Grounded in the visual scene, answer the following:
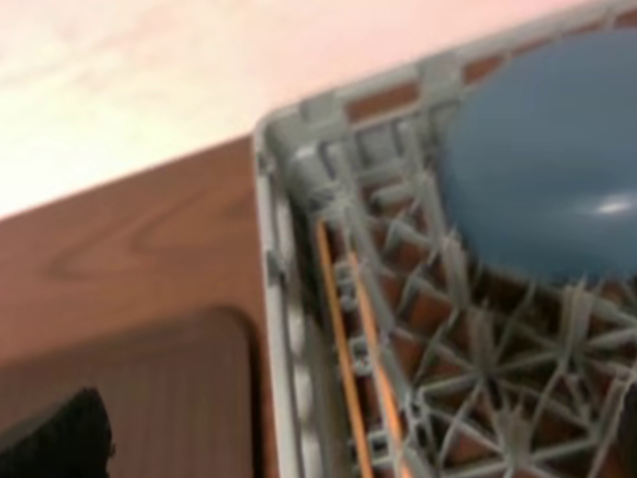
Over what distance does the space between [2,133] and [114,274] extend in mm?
186

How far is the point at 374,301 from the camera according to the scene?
0.35 meters

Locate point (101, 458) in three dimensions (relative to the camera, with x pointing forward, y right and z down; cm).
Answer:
(9.6, -3.9, 4.0)

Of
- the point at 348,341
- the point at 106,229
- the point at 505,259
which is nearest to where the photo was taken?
the point at 505,259

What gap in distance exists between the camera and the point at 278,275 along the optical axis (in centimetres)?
32.5

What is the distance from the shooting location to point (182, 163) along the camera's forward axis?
569 millimetres

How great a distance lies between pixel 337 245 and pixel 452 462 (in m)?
0.19

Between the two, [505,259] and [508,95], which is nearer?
[505,259]

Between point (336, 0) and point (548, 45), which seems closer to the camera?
point (548, 45)

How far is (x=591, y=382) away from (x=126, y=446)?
0.32m

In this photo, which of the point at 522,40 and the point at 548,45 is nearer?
the point at 548,45

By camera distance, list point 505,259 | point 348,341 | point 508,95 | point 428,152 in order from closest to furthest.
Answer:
point 505,259 < point 508,95 < point 348,341 < point 428,152

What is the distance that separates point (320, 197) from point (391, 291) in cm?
11.1

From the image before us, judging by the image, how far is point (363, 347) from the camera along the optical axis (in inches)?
14.22

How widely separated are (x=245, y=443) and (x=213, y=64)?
33.5 cm

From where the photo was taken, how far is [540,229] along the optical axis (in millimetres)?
279

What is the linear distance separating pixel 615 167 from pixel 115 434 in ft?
1.25

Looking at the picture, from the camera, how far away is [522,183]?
288 millimetres

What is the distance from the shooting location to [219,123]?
54.3 centimetres

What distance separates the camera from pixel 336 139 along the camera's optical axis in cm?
43.5

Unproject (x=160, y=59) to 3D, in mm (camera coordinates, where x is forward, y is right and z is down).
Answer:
(485, -144, -164)

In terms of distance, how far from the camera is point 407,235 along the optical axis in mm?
403

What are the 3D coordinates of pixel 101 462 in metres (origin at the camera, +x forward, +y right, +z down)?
(0.096, -0.039, 0.041)
